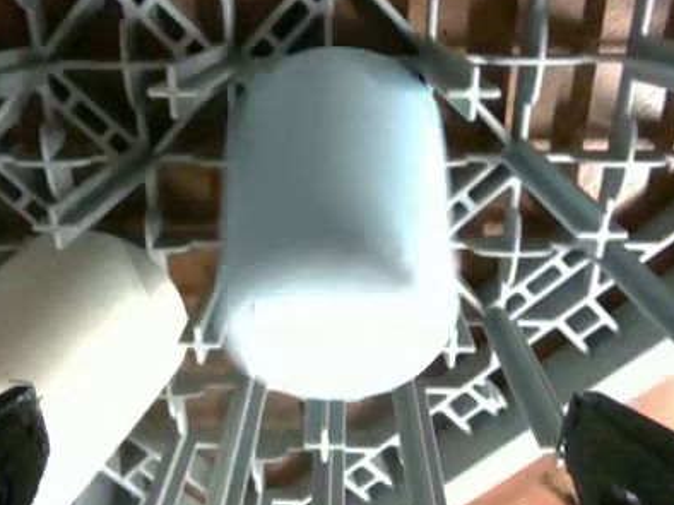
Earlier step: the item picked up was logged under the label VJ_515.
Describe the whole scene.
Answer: A shiny, pale rounded object sits in the middle of a grey plastic rack with an open lattice. Another cream-coloured rounded object is at the left, and black gripper tips show at the lower corners. Brown surfaces are visible through the gaps.
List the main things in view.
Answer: Grey plastic rack, two pale rounded objects, black gripper tips
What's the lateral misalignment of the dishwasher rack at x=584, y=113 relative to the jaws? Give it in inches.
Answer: right: 4.4 in
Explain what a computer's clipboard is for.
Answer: It temporarily holds copied or cut data so that it can be pasted elsewhere.
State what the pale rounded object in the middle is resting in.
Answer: It is resting in a grey plastic rack with an open lattice.
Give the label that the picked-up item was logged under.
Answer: The item was logged under the label VJ_515.
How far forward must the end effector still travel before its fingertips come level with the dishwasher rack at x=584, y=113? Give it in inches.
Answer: about 5.8 in
